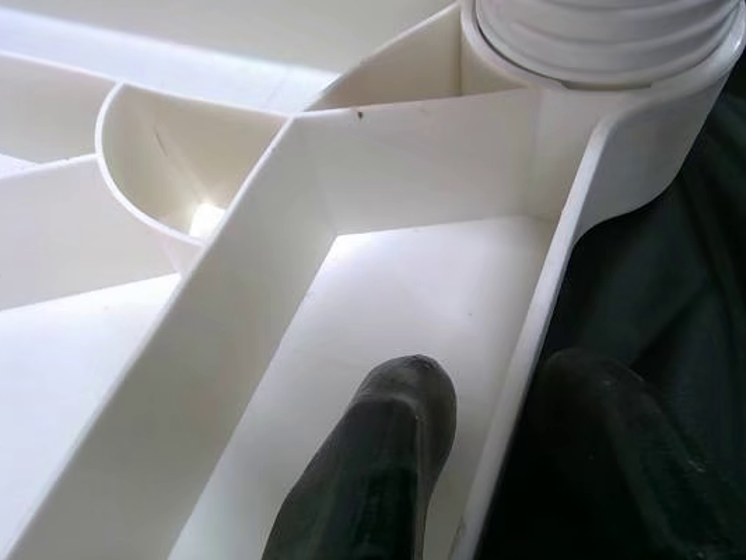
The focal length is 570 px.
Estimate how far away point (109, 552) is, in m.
0.092
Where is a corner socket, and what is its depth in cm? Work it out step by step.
Location: (606, 42)
Edges: (487, 44), (718, 44)
Apparent size = 718 − 487 = 231 px
Real size ≈ 3.9 cm
Distance = focal length × real size / apparent size = 570 × 3.9 / 231 = 9.6 cm
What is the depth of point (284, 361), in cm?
12.9
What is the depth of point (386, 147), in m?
0.113
